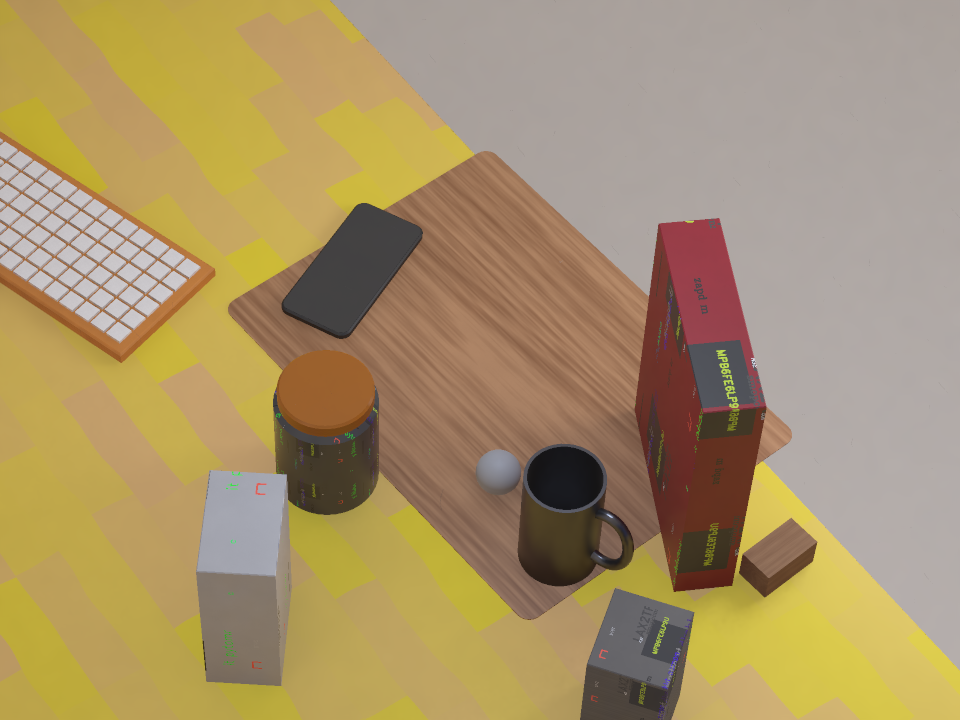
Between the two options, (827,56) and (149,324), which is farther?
(827,56)

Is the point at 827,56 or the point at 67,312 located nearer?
the point at 67,312

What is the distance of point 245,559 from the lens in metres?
2.175

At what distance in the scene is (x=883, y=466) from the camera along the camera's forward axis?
10.481 ft

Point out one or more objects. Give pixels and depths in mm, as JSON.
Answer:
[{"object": "box", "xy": [637, 660], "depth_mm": 2176}, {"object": "phone", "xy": [352, 270], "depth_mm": 2560}]

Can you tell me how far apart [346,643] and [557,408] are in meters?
0.307

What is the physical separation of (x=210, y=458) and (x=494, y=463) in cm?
25.4

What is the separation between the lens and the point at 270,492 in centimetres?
221.4

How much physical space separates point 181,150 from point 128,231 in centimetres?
12.4

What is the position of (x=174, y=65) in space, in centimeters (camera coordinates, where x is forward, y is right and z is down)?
(272.0, -30.0, -28.9)

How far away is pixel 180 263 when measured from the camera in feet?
8.376

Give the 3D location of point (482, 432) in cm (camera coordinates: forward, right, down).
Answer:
(246.4, 0.2, 6.5)

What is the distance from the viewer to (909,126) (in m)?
3.513

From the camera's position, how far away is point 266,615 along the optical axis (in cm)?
221.4

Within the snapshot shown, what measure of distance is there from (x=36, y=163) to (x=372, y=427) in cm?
49.5

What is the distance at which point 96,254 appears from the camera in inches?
100.49

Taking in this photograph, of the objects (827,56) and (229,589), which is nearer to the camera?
(229,589)

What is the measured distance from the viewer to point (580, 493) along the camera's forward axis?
2366 mm
